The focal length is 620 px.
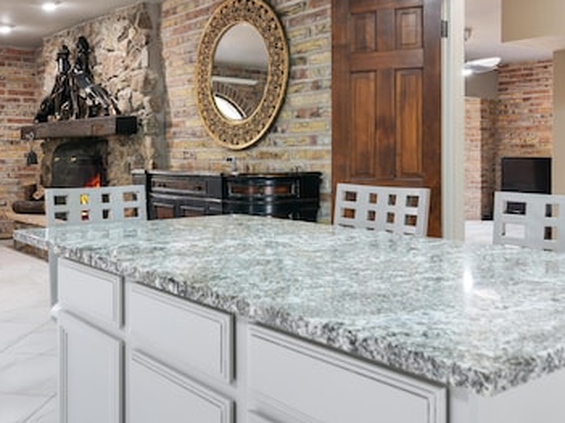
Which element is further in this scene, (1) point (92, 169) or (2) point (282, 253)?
(1) point (92, 169)

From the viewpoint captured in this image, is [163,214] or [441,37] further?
[163,214]

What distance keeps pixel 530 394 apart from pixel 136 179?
459cm

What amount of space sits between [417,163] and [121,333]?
2.42 metres

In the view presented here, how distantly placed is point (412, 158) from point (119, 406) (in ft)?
8.12

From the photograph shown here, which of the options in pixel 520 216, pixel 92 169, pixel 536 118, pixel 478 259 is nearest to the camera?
pixel 478 259

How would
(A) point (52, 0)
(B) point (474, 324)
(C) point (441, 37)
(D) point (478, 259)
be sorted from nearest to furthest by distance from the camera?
(B) point (474, 324) → (D) point (478, 259) → (C) point (441, 37) → (A) point (52, 0)

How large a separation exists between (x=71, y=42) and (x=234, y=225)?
5343 millimetres

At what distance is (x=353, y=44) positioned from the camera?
12.3 ft

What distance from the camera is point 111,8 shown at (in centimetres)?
589

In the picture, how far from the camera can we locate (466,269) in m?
1.47

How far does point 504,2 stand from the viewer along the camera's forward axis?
535cm

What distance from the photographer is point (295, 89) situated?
4.35 metres

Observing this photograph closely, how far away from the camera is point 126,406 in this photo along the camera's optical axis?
152cm

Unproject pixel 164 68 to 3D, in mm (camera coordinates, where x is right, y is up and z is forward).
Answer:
(-1087, 1325, 5610)

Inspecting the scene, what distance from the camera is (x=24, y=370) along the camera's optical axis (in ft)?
9.99

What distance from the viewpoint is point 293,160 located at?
4417mm

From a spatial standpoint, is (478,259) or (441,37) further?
(441,37)

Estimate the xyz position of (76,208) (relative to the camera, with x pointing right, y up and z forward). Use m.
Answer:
(-0.89, 0.01, 2.60)

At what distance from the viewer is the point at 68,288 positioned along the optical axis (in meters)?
1.76

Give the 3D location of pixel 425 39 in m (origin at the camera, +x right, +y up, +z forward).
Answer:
(0.79, 0.96, 3.52)

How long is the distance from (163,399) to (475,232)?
8.17 meters

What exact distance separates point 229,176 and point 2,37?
4.53 m
